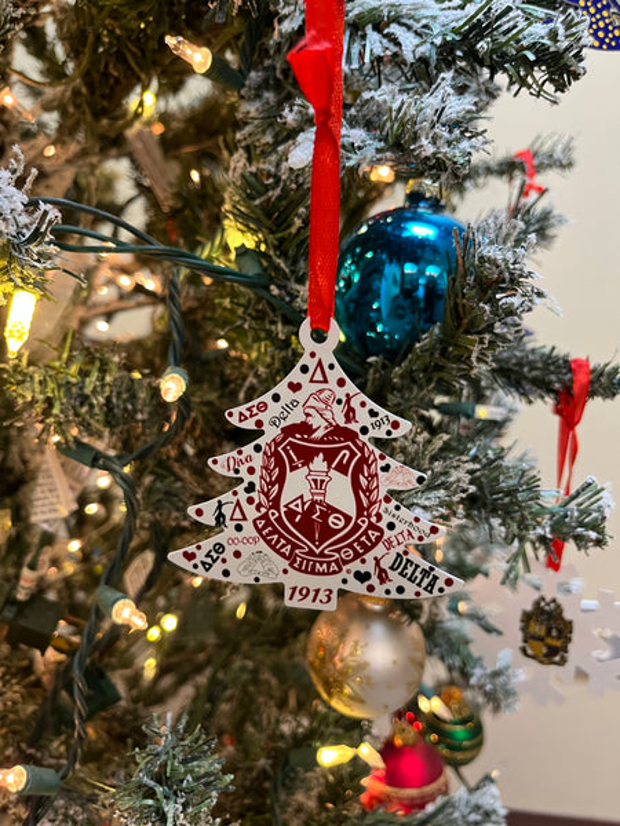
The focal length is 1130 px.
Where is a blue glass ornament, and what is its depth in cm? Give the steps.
Position in the image: (396, 277)
Opposite edges: (361, 353), (430, 198)
Span in pixels = sqrt((430 - 361)^2 + (353 - 198)^2) = 170 px
True span ≈ 6.6 cm
Depth = focal length * true span / span in pixels = 1130 * 6.6 / 170 = 43.9 cm
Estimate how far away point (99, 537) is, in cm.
60.0
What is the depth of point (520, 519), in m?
0.44
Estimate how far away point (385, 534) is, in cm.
38.6
